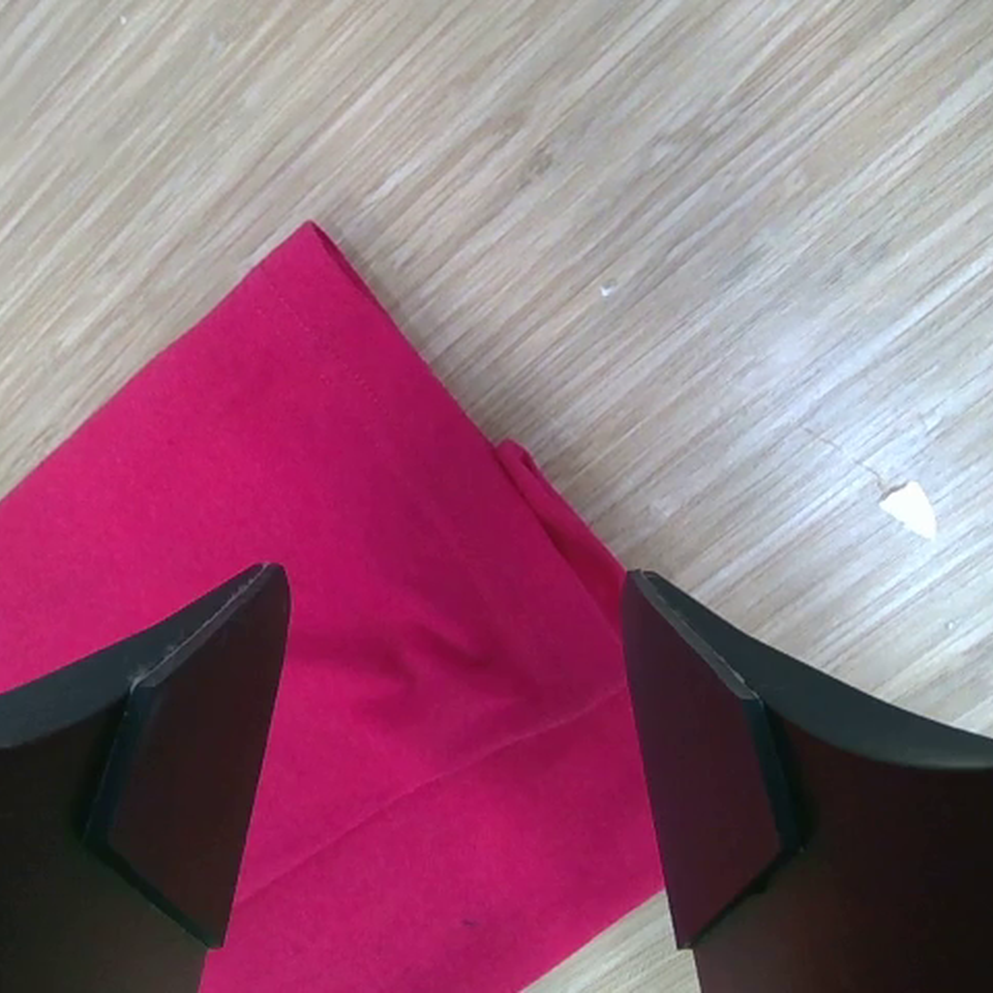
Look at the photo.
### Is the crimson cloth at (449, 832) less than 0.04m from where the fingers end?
No.

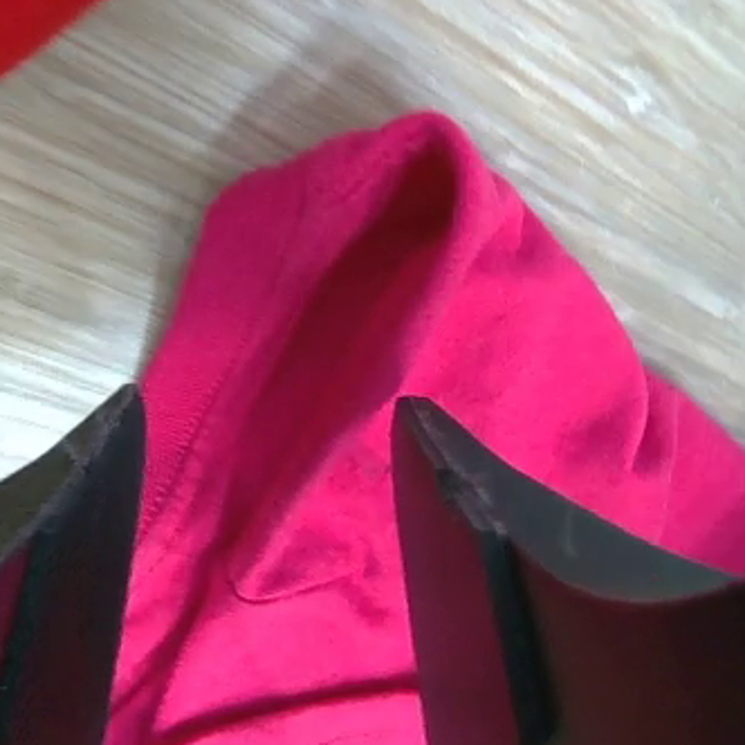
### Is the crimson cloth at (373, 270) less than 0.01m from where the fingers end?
No.

